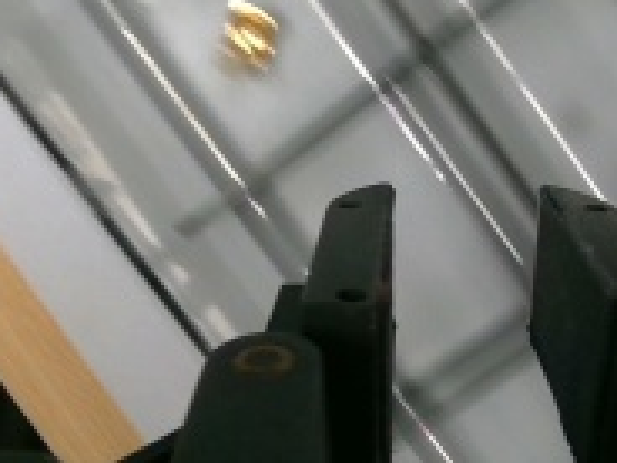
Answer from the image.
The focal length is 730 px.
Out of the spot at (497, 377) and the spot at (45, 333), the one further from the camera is the spot at (45, 333).
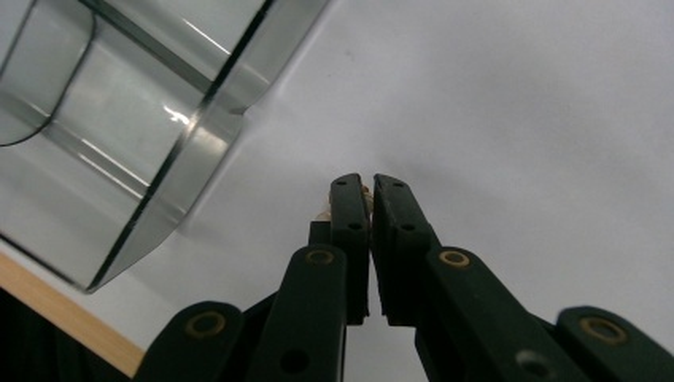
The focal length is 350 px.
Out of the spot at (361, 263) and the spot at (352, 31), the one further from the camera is the spot at (352, 31).
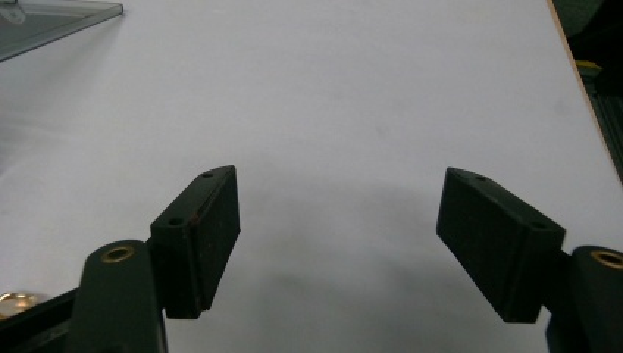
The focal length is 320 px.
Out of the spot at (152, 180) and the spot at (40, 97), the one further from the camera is the spot at (40, 97).
